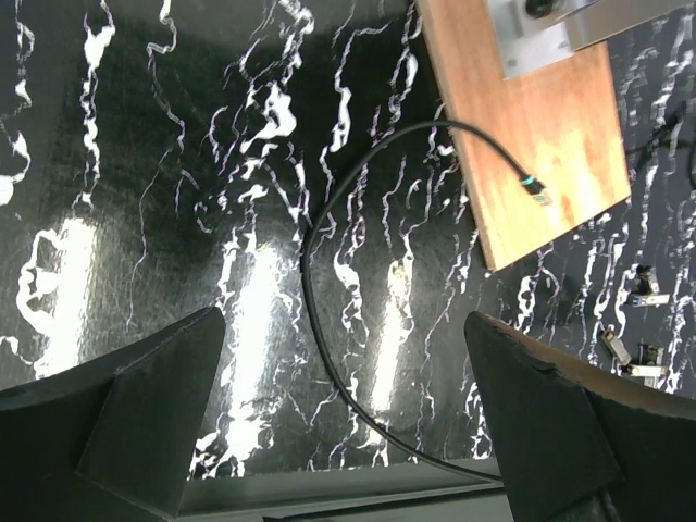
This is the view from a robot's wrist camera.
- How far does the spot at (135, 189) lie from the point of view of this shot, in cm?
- 29.1 cm
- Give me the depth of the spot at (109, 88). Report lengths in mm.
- 279 mm
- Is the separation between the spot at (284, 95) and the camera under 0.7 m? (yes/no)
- Yes
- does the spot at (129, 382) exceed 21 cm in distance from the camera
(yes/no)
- No
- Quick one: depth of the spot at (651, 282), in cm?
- 54.1 cm
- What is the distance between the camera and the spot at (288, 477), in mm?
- 363 mm
